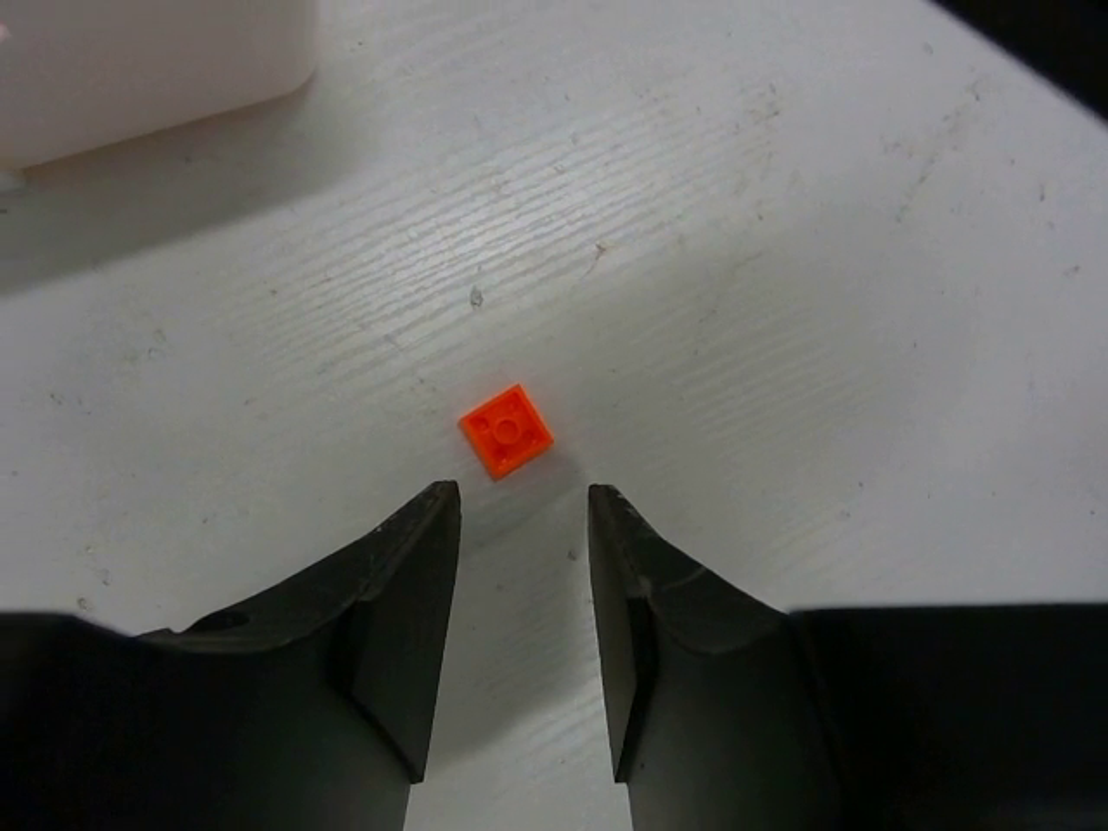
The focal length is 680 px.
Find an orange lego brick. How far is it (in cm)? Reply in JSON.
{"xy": [506, 431], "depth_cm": 15.5}
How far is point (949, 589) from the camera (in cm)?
18.2
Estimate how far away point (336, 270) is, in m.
0.15
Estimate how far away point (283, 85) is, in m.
0.14
